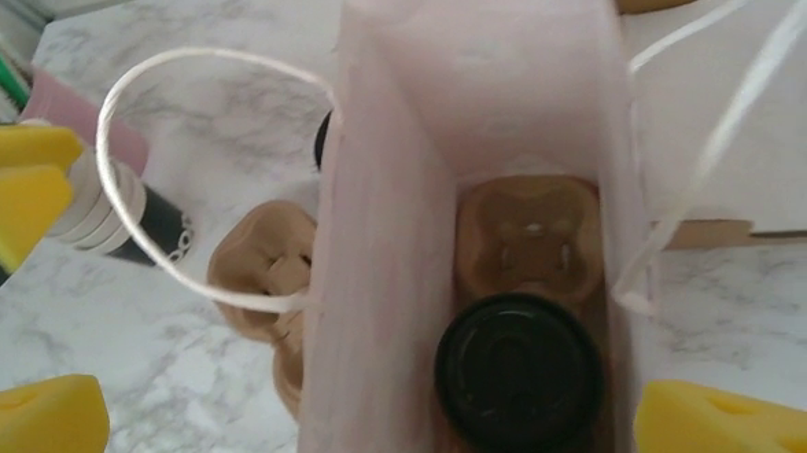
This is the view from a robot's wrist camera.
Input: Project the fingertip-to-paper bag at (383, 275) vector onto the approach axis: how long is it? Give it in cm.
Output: Something like 16.1 centimeters.
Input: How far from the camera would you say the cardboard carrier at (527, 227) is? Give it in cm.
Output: Looks like 44.1 centimeters.
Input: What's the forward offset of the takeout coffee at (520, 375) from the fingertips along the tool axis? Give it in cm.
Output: 14.5 centimeters ahead.
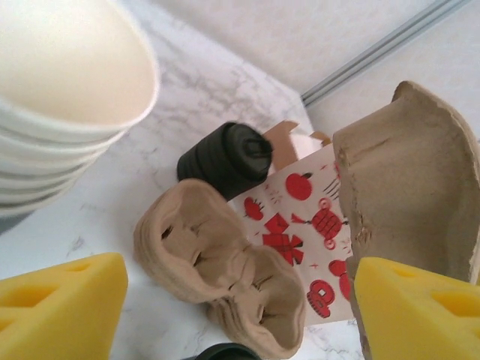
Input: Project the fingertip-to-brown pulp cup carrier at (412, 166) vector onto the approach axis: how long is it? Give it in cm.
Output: Something like 5.6 centimeters.
